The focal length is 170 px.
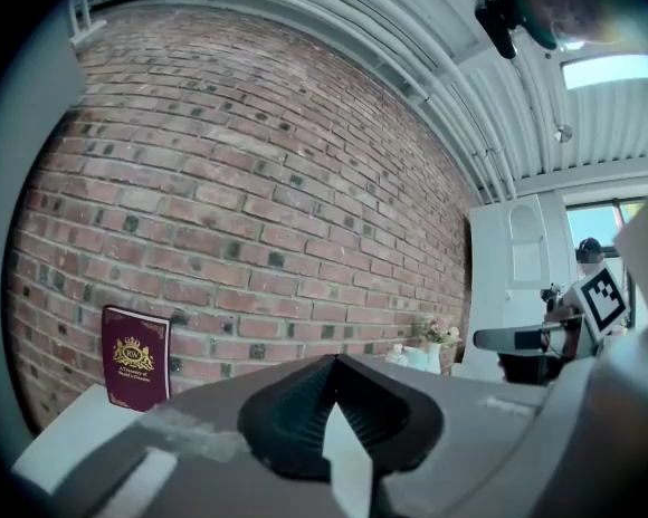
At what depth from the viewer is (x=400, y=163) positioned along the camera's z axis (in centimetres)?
72.3

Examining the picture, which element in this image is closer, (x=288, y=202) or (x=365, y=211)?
(x=288, y=202)

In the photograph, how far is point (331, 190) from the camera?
51.1cm

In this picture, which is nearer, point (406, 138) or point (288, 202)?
point (288, 202)

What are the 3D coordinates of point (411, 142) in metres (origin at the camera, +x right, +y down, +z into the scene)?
(0.511, -0.702, 0.824)

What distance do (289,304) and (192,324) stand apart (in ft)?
0.77

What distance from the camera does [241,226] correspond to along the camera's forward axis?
0.38 metres

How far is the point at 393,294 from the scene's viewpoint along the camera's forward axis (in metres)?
0.61

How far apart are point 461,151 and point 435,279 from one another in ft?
4.58

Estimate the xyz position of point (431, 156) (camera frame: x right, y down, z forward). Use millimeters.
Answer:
(730, -715, 942)

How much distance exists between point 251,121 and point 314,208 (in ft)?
1.08

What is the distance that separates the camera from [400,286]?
2.065 ft

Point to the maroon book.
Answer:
(134, 356)

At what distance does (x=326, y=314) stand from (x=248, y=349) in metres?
0.23

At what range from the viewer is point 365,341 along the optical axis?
52.3 cm

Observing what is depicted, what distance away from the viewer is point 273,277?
1.329 feet

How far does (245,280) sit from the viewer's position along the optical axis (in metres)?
0.37

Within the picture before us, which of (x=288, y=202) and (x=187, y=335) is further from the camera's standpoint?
(x=288, y=202)
